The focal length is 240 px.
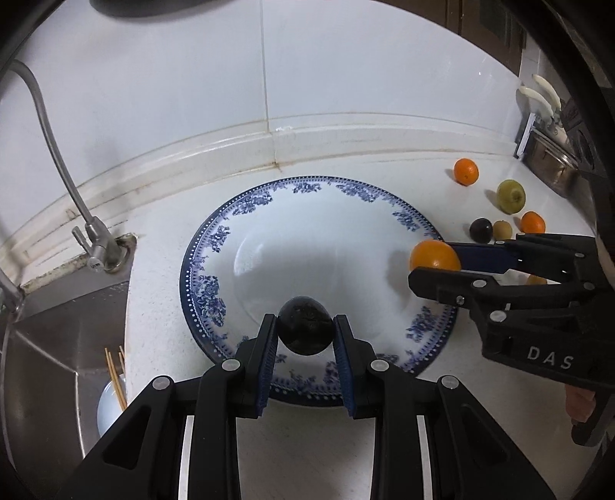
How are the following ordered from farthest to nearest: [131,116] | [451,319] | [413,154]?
[413,154] > [131,116] > [451,319]

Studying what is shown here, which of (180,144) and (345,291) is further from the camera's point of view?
(180,144)

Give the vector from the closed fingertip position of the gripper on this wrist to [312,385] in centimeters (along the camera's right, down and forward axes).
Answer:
(0.4, 3.2, -1.5)

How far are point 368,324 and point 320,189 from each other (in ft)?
0.49

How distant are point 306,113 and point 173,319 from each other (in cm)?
27.7

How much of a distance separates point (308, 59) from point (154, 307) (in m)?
0.31

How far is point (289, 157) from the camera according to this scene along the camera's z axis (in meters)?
0.29

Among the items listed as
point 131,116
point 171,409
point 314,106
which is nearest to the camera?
point 171,409

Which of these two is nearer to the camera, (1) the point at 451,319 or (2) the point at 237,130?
(1) the point at 451,319

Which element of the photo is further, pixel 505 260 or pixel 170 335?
pixel 170 335

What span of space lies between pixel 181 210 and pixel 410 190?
0.27 metres

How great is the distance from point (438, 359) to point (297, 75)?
1.044ft

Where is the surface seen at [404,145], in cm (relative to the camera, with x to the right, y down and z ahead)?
(16.5, -19.0, 33.1)

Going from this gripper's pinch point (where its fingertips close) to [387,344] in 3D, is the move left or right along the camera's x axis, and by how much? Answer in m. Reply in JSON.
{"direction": "right", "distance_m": 0.052}

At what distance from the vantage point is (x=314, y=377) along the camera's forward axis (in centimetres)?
12.0

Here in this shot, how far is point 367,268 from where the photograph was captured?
0.583 feet

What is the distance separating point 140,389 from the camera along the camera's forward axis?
0.382ft

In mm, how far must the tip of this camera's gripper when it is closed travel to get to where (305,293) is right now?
36

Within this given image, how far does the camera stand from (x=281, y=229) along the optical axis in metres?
0.20

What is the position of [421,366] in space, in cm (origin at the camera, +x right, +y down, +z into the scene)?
(6.9, 6.2, 11.8)

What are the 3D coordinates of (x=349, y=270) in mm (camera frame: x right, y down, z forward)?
(34, 7, 177)

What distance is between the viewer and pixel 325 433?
10.7 cm

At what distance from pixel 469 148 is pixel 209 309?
1.802ft

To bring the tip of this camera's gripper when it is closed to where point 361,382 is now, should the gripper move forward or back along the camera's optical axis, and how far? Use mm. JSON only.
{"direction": "back", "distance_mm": 60}

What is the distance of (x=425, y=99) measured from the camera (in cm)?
28.6

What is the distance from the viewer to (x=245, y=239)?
19.6 centimetres

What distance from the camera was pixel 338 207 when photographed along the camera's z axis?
224 mm
